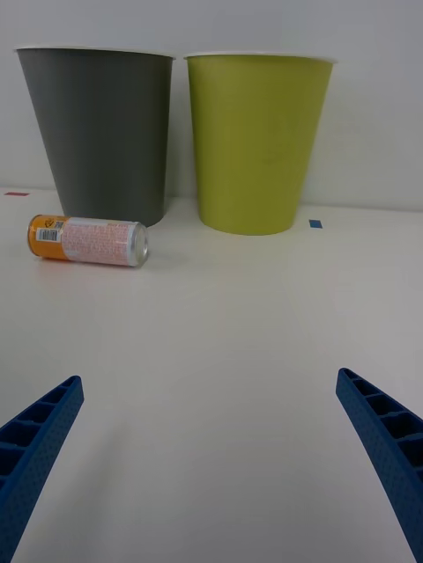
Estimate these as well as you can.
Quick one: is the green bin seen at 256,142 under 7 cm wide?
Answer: no
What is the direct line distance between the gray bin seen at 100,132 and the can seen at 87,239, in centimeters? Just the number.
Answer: 14.4
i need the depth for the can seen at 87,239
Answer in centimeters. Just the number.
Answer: 39.3
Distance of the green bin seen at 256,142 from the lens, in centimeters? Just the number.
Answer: 44.3
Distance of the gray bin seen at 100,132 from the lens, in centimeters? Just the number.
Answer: 42.9
